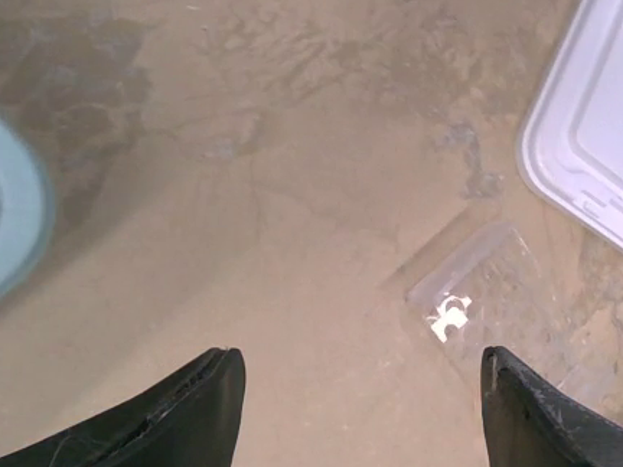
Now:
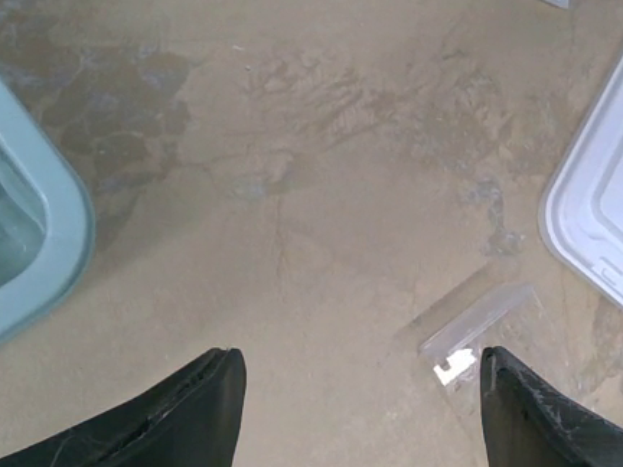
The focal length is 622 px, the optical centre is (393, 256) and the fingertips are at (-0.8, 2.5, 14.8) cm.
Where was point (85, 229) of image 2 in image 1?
[43, 199]
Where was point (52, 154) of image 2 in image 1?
[3, 126]
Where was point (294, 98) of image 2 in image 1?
[256, 55]
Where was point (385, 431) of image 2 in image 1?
[380, 380]
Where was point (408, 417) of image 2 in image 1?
[401, 364]
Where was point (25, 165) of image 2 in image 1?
out of view
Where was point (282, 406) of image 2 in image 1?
[274, 364]
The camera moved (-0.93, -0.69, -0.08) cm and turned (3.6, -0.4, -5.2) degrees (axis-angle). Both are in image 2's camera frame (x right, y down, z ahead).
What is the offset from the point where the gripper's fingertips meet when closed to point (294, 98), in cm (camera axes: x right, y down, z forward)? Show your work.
In image 1: (256, 55)
Lens distortion: small, but the shift is too small to rely on once the turn is undone
Depth by eye ≈ 37.3 cm
Right of the camera = (x - centre x) · depth / focal length = (294 - 393) · 37.3 / 622 = -5.9 cm
Down from the camera = (y - centre y) · depth / focal length = (98 - 256) · 37.3 / 622 = -9.5 cm
Offset = (right, down, depth) - fingertips = (-5.9, -9.5, 37.3) - (-0.8, 2.5, 14.8) = (-5.1, -12.0, 22.5) cm
Is that point where the fingertips would close? no
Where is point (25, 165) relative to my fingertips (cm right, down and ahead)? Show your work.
In image 1: out of view, so can't triangulate
Depth by eye ≈ 18.6 cm
Right of the camera = (x - centre x) · depth / focal length = (25 - 393) · 18.6 / 622 = -11.0 cm
Down from the camera = (y - centre y) · depth / focal length = (165 - 256) · 18.6 / 622 = -2.7 cm
Offset = (right, down, depth) - fingertips = (-11.0, -2.7, 18.6) - (-0.8, 2.5, 14.8) = (-10.2, -5.2, 3.8) cm
Is that point where the fingertips would close? no
